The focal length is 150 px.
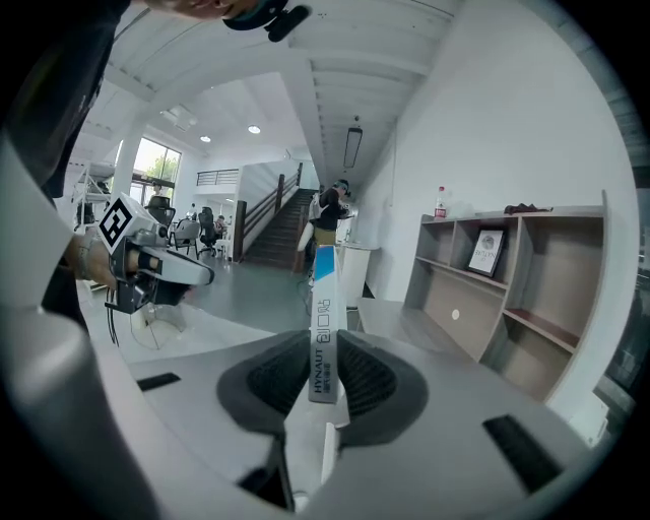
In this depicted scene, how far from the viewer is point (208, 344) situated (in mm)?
1062

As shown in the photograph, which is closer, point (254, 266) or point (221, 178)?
point (254, 266)

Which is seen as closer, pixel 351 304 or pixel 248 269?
pixel 351 304

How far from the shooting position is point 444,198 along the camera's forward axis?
28.31 inches

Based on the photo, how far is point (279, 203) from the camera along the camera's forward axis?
4.296 metres

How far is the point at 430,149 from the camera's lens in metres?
0.877

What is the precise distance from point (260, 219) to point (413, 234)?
3.430m

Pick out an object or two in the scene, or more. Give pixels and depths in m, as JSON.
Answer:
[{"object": "box", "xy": [322, 289], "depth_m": 0.127}]

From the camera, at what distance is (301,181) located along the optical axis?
5472mm

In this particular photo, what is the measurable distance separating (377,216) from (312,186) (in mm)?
4069

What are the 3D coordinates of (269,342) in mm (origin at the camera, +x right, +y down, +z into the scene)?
(-34, 50, 81)

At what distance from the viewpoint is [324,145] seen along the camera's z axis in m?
2.500

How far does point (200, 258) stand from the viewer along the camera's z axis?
8.839 feet

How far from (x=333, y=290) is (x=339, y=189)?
1900mm

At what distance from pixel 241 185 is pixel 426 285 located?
10.828ft

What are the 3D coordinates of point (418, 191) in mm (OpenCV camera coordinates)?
(751, -541, 1070)

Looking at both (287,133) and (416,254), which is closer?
(416,254)

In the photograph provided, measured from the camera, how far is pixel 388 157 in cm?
186.3
